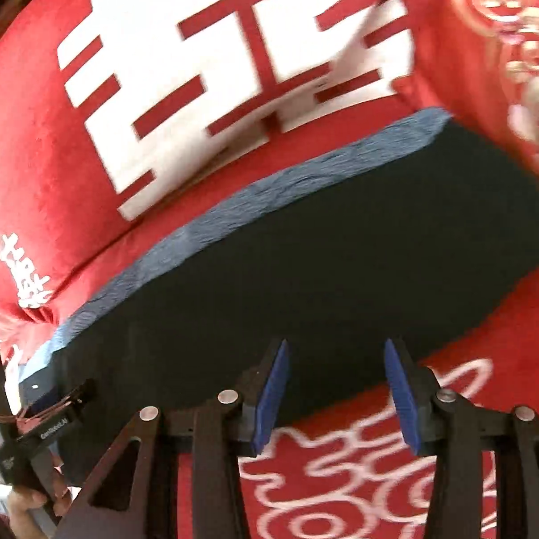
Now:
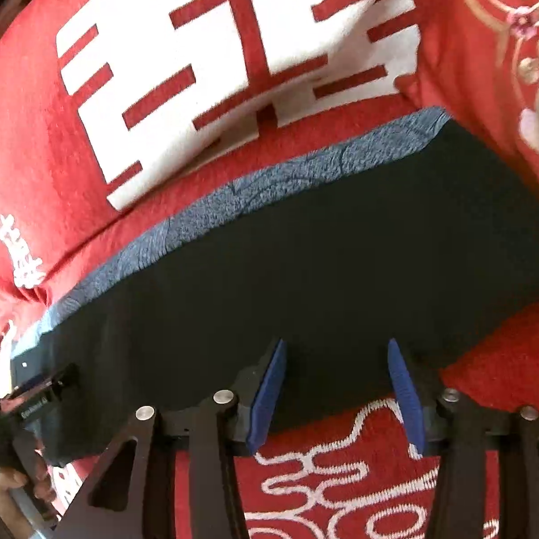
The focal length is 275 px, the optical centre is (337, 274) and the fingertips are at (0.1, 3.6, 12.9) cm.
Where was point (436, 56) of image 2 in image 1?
[429, 59]
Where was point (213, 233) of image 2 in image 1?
[239, 232]
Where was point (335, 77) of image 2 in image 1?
[335, 82]
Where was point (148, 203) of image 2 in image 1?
[162, 211]
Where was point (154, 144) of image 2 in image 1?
[165, 152]
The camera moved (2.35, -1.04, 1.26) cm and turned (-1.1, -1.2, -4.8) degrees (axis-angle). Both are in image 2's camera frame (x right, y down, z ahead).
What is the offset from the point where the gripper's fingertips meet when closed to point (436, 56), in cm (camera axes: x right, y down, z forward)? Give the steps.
Match in image 1: (429, 59)
Lens distortion: too large to triangulate
Depth by eye: about 16.1 cm
Right of the camera: about 8.2 cm
Down from the camera: about -18.0 cm
From the fingertips = (right, down, depth) - fingertips = (8.2, -18.0, 16.1) - (0.1, 3.6, 12.9) = (8.1, -21.6, 3.2) cm
Between the fingers? no
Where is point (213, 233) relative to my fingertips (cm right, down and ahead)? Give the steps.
Match in image 1: (239, 232)
Lens distortion: too large to triangulate
Depth by eye: about 17.0 cm
Right of the camera: about -8.3 cm
Down from the camera: about -2.8 cm
From the fingertips = (right, down, depth) - fingertips = (-8.3, -2.8, 17.0) - (0.1, 3.6, 12.9) = (-8.4, -6.4, 4.1) cm
Between the fingers? no
